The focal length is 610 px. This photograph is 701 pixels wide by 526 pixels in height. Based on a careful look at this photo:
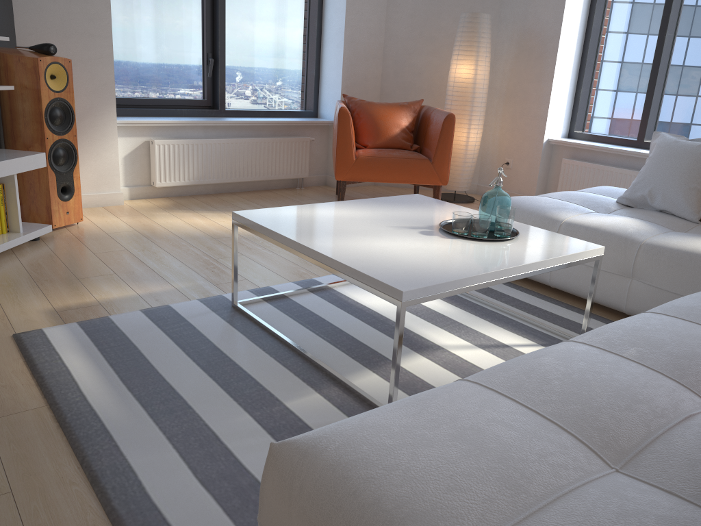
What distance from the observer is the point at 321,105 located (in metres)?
5.62

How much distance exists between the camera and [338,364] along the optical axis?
7.40 feet

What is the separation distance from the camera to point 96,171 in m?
4.29

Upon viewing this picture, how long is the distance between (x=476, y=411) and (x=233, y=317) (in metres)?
1.59

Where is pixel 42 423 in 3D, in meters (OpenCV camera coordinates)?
(-0.91, 0.48, 1.80)

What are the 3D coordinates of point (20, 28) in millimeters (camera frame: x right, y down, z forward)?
(-2052, -1457, 3772)

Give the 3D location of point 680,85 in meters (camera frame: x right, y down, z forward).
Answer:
(2.52, -1.35, 4.63)

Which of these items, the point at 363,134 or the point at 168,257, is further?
the point at 363,134

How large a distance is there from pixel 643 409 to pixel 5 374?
1.94 metres

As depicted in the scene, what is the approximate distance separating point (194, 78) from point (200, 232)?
5.77 feet

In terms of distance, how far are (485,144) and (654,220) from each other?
270cm

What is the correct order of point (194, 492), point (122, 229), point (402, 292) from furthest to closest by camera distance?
point (122, 229) → point (402, 292) → point (194, 492)

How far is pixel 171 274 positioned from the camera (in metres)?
3.09

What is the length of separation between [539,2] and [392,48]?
129 centimetres

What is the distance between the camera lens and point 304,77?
562cm

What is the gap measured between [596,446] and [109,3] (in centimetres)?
412

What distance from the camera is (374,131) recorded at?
4734mm

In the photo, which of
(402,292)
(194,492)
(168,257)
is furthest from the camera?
(168,257)

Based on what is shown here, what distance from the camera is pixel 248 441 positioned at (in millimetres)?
1758

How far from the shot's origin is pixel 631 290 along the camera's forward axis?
9.04 feet

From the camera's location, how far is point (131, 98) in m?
4.70

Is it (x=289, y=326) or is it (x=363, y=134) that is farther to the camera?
(x=363, y=134)

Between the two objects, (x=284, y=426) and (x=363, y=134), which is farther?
(x=363, y=134)
